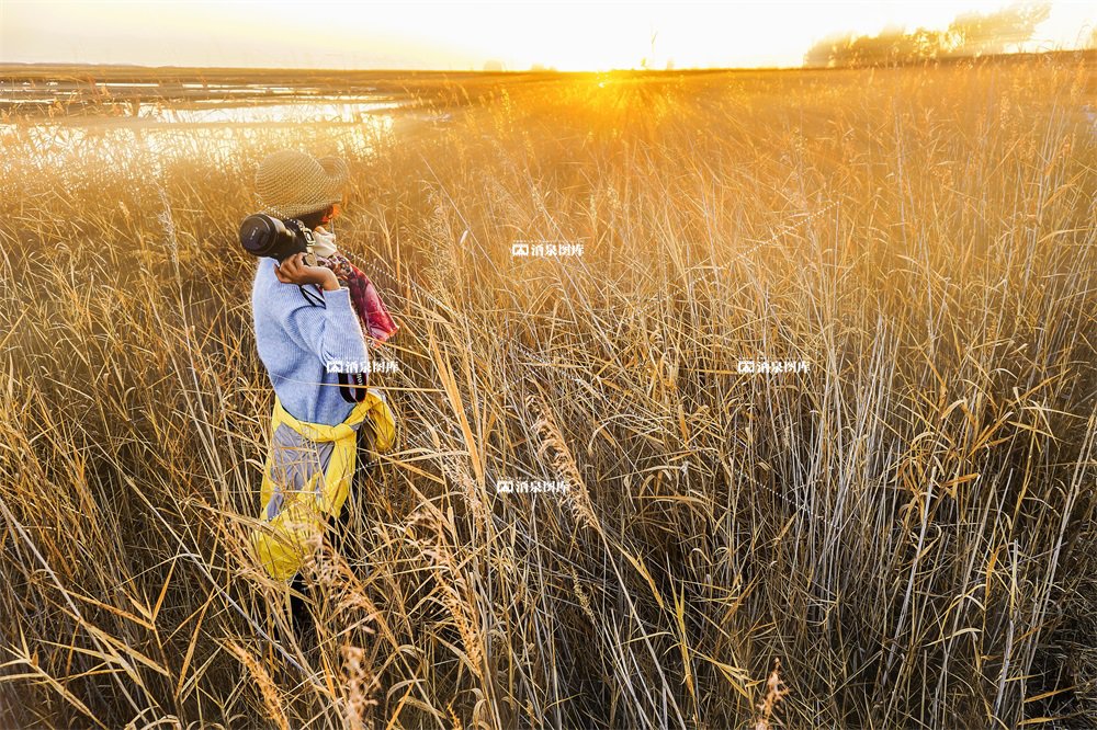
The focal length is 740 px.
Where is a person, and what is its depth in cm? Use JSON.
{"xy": [310, 367], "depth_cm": 235.6}
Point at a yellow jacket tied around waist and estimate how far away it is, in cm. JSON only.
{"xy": [310, 478], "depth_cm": 234.1}
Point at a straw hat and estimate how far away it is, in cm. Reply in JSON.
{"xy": [298, 183], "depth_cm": 229.6}
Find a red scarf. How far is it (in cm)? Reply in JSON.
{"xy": [362, 298], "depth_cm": 250.4}
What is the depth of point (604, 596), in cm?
253.9
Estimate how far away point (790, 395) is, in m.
2.973
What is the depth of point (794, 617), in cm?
242.6
